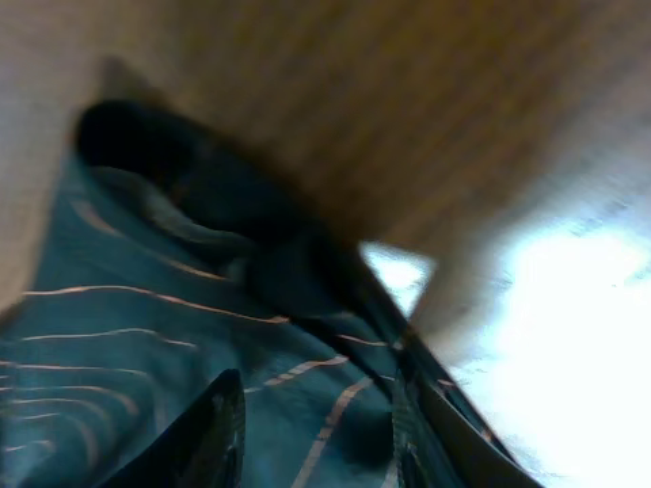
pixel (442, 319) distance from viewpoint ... 0.090 meters
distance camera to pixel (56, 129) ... 0.088 meters
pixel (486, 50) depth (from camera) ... 0.064 meters
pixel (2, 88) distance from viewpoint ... 0.086 meters
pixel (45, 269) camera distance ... 0.110 meters
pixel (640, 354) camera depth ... 0.084 meters
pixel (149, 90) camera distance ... 0.079 meters
